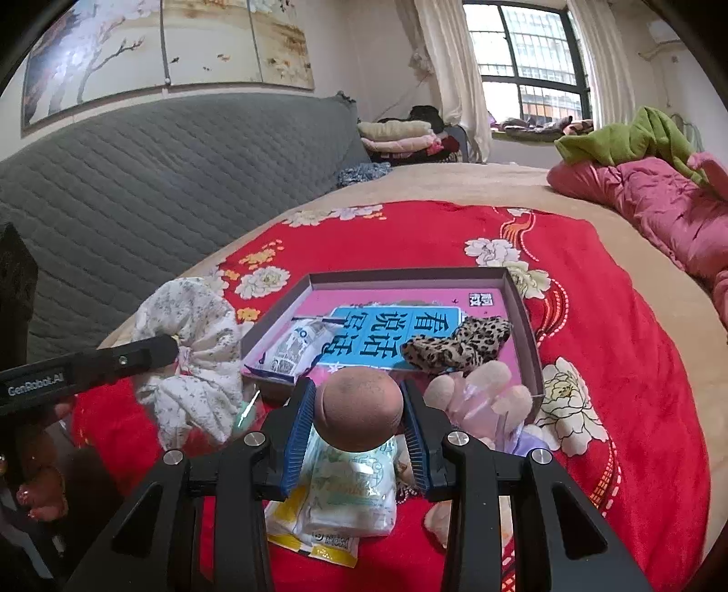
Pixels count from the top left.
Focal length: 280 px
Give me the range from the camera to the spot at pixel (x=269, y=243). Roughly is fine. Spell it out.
Sixty-four centimetres.
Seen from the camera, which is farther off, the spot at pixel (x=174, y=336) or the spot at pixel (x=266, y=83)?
The spot at pixel (x=266, y=83).
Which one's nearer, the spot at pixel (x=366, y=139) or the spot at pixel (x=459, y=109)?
The spot at pixel (x=366, y=139).
